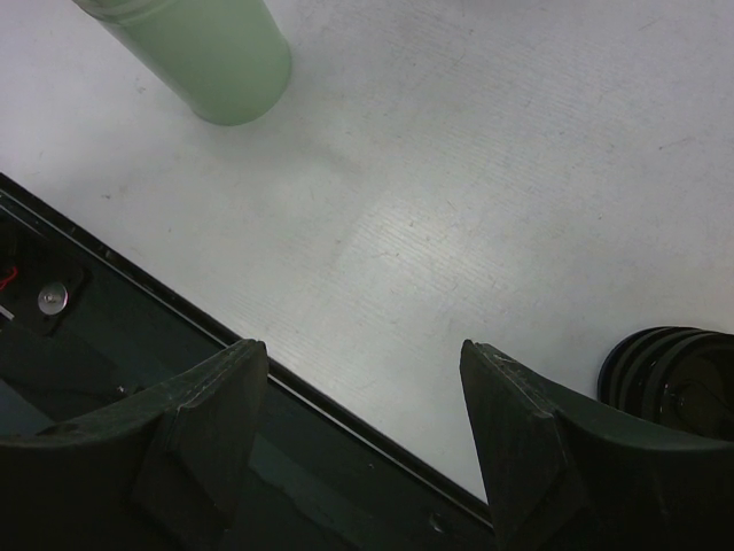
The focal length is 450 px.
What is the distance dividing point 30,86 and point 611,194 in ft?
1.80

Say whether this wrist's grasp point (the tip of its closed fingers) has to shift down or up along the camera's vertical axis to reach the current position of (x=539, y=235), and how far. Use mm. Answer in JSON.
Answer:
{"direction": "up", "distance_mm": 47}

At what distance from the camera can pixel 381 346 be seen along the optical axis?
0.35 metres

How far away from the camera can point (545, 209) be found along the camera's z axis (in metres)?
0.34

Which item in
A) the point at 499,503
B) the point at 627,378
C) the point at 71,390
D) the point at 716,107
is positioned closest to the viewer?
the point at 499,503

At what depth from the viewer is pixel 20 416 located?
395mm

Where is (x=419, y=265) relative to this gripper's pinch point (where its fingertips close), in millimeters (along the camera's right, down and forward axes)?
(45, -25, 201)

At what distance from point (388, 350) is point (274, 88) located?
9.41 inches

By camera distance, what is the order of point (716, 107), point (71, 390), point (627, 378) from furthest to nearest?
point (71, 390) > point (716, 107) > point (627, 378)

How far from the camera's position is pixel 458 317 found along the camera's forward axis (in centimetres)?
33.9

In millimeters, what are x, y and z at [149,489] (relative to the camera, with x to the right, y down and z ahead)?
(-37, 37, 76)

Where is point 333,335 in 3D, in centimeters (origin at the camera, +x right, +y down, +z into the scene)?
(-2.5, 4.8, 35.4)

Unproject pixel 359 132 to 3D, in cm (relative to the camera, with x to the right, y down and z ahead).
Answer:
(-0.4, -11.8, 37.6)

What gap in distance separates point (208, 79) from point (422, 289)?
22.5cm

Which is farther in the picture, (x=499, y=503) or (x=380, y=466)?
(x=380, y=466)

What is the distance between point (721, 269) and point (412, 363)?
0.23 meters

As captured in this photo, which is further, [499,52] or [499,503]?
[499,52]

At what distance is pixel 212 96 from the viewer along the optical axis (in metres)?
0.35

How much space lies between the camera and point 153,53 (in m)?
0.30

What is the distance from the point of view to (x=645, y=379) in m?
0.25

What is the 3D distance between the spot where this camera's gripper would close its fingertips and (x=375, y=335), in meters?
0.20

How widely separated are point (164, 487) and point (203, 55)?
308 millimetres

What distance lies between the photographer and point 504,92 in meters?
0.36

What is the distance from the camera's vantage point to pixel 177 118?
0.41 meters

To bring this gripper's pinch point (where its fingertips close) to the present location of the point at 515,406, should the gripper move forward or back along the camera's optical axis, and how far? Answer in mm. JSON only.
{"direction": "back", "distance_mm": 48}

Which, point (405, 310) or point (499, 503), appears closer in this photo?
point (499, 503)

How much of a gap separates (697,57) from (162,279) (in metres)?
0.46
